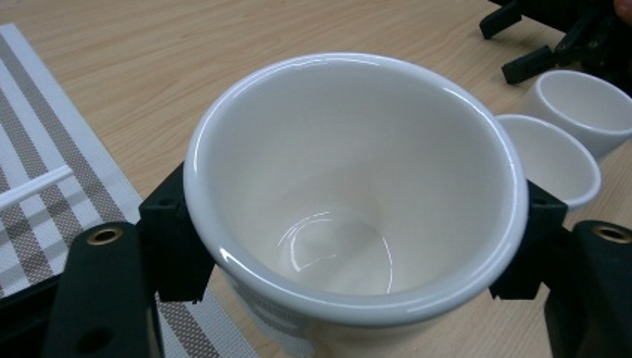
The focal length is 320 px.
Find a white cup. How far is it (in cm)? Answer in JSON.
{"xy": [354, 187], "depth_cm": 12.0}
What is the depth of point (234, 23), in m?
0.360
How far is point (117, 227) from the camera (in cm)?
7.2
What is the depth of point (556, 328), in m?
0.071
